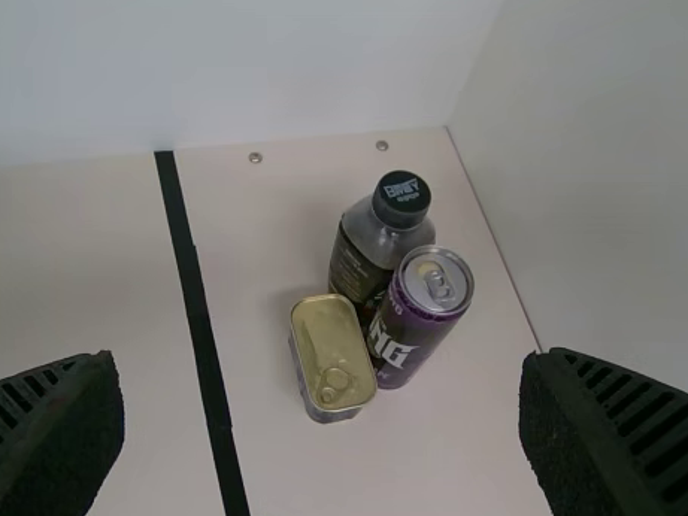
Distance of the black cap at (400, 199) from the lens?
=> ~41.0 centimeters
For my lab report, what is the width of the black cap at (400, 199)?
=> ~3.9 centimeters
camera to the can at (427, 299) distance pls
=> ~39.8 centimeters
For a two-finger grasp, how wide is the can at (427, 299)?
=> ~5.1 centimeters
